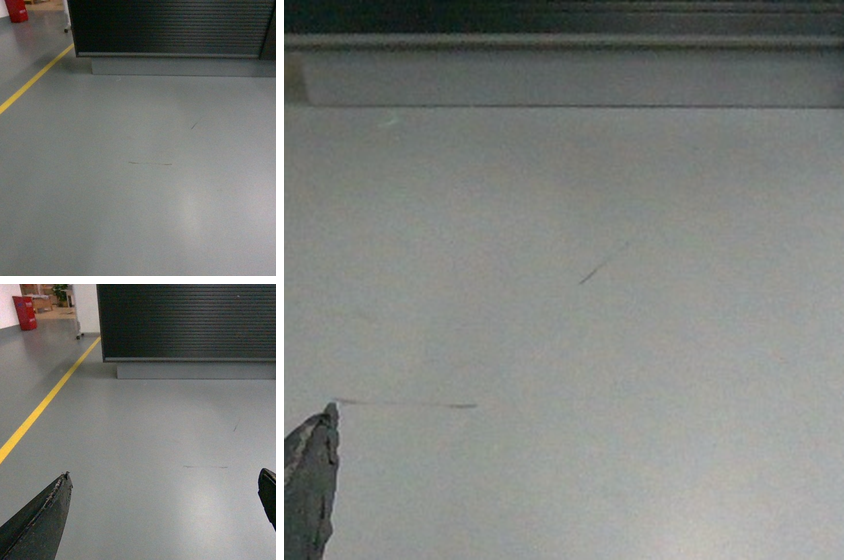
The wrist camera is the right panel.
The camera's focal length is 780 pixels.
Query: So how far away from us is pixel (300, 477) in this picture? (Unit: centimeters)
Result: Approximately 8.7 centimeters
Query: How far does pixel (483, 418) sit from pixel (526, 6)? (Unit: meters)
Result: Approximately 1.056 meters
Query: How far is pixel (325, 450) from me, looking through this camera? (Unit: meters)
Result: Approximately 0.095 meters
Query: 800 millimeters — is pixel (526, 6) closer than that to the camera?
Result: Nope
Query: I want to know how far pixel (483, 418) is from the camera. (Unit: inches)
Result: Approximately 37.6 inches
